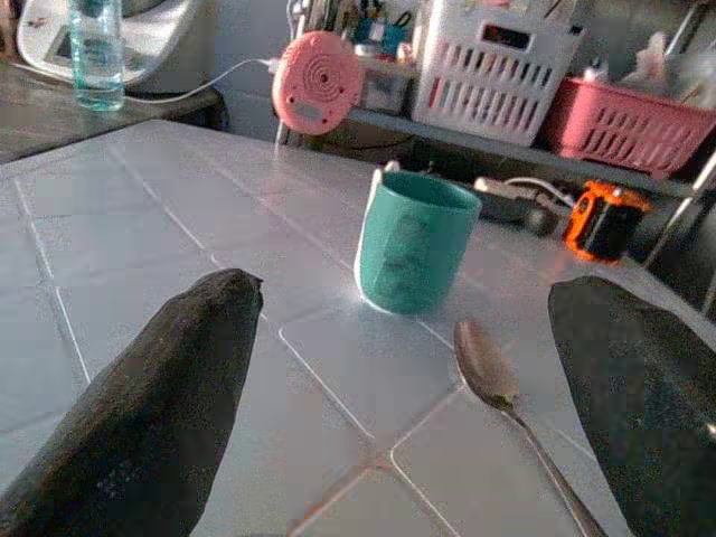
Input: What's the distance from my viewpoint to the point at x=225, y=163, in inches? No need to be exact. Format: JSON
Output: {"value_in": 23}
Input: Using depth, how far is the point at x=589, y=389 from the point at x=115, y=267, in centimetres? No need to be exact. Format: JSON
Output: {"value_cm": 31}
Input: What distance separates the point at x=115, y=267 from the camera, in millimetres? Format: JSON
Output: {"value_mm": 314}
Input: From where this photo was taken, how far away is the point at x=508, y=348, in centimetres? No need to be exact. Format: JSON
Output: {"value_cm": 34}
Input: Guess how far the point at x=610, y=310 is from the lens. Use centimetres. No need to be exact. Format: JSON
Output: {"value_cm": 8}
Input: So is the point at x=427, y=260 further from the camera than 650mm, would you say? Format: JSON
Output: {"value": false}
